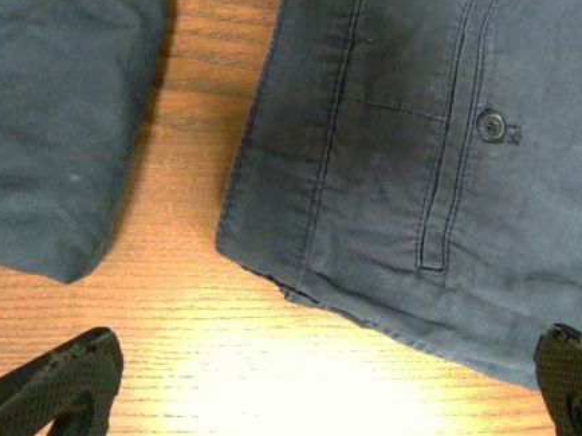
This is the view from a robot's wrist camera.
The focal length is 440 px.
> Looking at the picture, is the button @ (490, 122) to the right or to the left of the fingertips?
right
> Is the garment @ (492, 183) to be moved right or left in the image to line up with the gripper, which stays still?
left
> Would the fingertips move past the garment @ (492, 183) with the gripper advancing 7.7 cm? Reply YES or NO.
NO.
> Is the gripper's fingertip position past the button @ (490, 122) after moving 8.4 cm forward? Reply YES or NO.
NO.
